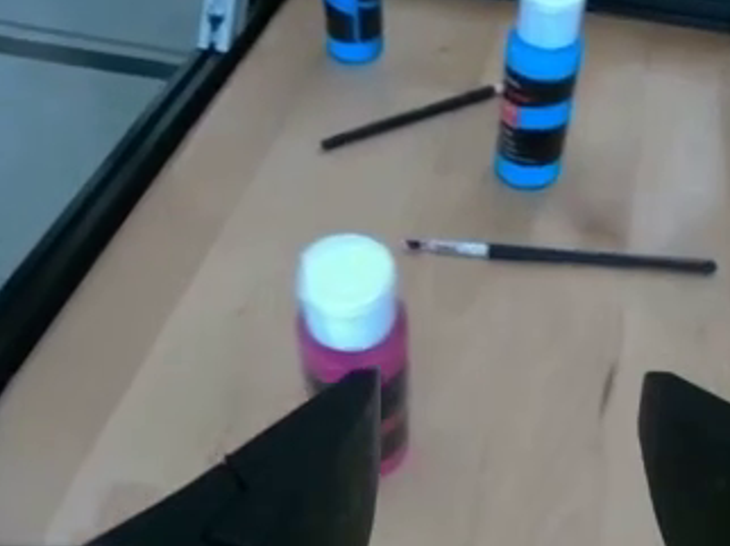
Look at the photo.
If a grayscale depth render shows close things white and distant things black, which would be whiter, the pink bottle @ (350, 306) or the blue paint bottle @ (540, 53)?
the pink bottle

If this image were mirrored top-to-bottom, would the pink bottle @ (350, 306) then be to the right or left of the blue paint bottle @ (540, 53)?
left

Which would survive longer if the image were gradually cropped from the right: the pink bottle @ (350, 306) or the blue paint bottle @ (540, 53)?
the pink bottle

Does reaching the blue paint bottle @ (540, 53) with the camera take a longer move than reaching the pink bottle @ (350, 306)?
yes

